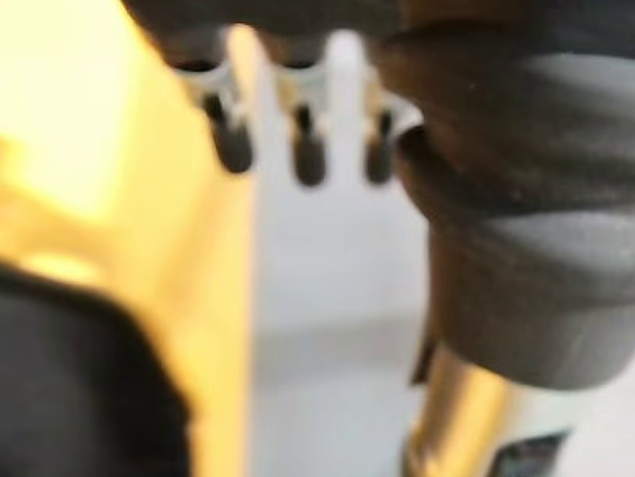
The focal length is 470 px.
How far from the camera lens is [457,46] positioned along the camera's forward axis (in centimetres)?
6.2

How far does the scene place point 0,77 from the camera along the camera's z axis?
18.2cm

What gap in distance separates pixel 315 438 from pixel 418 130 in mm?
528

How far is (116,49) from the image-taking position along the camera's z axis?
9.29 inches

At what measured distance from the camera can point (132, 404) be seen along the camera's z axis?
19.7 centimetres

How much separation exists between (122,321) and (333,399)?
15.99 inches

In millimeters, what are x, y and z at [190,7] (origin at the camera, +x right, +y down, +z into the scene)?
(-25, -45, 98)

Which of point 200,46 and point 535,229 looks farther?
point 200,46

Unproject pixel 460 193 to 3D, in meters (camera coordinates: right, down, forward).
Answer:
(0.022, -0.007, 0.074)

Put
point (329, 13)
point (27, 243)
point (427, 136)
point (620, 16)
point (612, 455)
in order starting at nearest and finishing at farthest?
point (620, 16) → point (427, 136) → point (329, 13) → point (27, 243) → point (612, 455)

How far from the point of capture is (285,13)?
98mm

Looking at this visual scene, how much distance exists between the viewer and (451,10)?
0.06 metres

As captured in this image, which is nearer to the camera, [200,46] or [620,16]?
[620,16]

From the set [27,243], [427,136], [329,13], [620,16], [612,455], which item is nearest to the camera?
[620,16]

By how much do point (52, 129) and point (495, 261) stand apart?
187 millimetres

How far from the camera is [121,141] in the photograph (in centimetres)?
22.5

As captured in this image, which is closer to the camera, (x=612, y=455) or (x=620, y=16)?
(x=620, y=16)

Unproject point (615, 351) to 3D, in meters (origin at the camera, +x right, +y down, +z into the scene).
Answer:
(0.051, 0.019, 0.079)

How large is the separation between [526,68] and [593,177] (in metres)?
0.02

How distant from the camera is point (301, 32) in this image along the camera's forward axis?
0.10 metres

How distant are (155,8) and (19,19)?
13.4cm

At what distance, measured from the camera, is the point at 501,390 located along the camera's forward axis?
0.09 m
